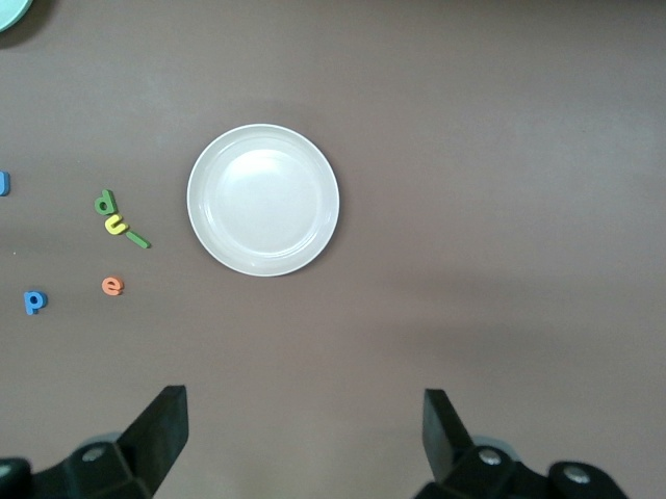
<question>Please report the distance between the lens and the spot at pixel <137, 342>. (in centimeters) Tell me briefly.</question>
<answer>58.5 centimetres, roughly.</answer>
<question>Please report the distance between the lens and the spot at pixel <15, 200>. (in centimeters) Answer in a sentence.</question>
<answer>I'd estimate 54.5 centimetres.</answer>
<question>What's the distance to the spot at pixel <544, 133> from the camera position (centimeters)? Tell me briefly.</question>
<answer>Roughly 53.9 centimetres from the viewpoint.</answer>
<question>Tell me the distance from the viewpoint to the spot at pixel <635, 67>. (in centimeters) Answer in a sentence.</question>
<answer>The spot at pixel <635, 67> sits about 52.5 centimetres away.</answer>
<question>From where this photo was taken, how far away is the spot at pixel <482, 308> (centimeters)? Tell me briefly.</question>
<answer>Roughly 58.1 centimetres from the viewpoint.</answer>
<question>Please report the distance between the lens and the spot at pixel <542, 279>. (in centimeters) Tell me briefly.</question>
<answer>About 57.4 centimetres from the camera.</answer>
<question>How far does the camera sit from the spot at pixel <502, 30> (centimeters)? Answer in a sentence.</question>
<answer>I'd say 51.5 centimetres.</answer>
